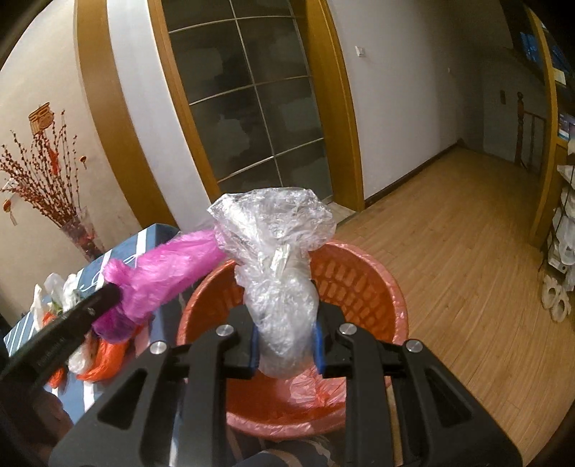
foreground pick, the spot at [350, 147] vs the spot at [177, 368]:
the spot at [177, 368]
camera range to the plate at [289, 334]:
not visible
